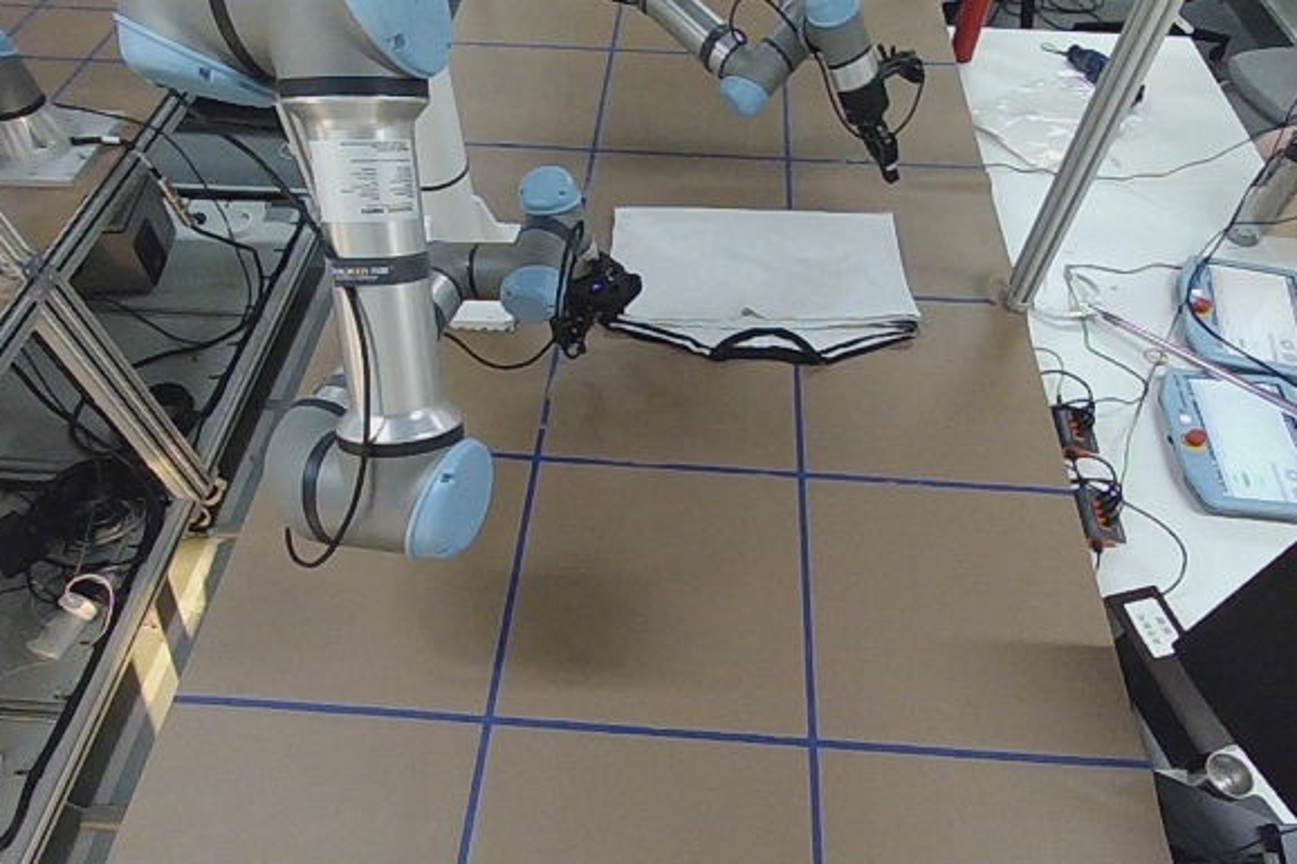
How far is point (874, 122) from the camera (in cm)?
137.5
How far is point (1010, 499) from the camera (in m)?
1.215
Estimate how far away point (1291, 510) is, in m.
1.296
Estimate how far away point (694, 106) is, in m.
1.809
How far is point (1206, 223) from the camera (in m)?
1.749
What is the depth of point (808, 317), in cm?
141.3
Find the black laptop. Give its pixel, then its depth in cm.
(1253, 721), 93.7 cm
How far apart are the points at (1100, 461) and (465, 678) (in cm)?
107.3
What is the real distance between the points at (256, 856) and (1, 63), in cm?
158.1
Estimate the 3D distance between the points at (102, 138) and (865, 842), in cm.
198.1
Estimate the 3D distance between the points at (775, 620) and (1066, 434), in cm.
65.3
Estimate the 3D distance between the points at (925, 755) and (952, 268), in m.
0.909
